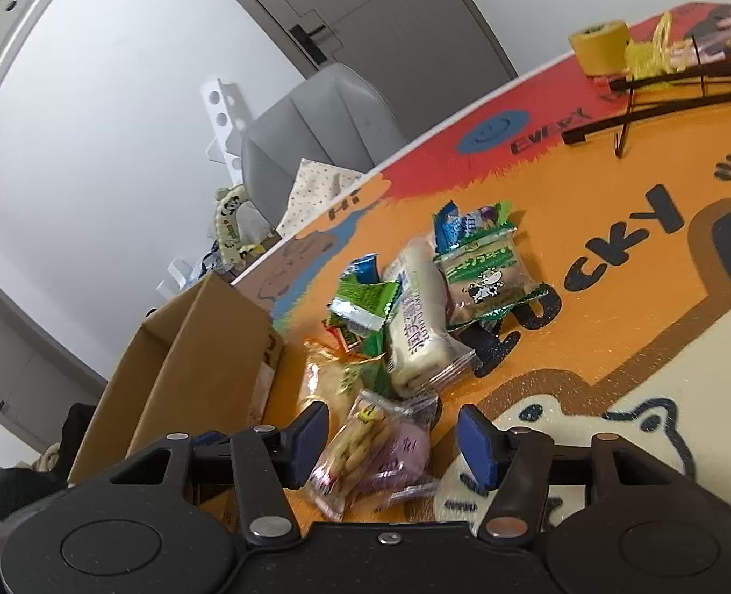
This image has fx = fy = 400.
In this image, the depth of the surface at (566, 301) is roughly 0.21 m.
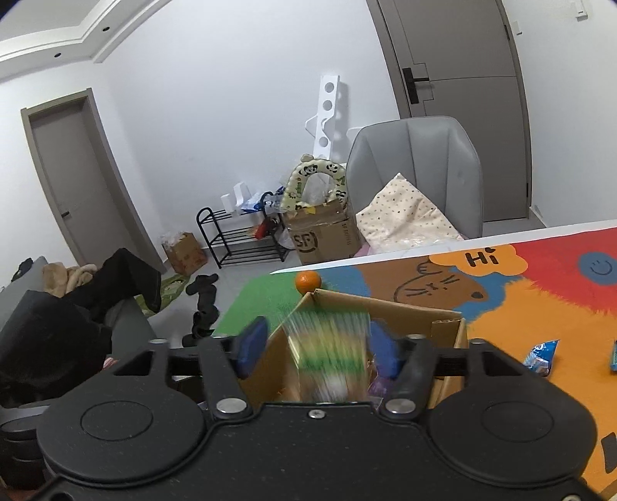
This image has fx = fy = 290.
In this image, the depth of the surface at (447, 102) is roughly 1.48 m.
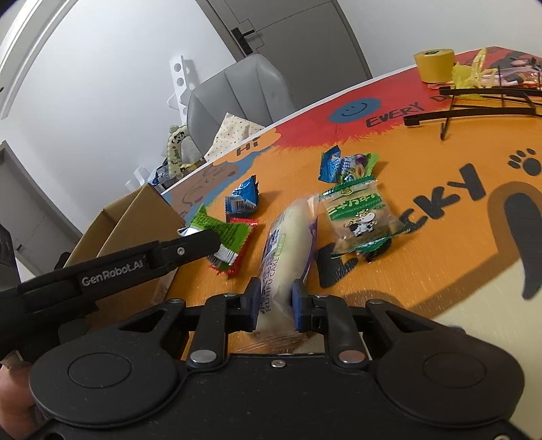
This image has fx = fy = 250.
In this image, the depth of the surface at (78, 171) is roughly 1.92 m.
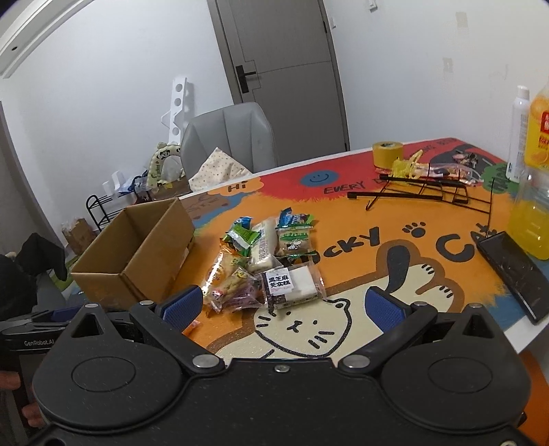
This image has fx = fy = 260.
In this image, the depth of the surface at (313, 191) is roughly 0.56 m.
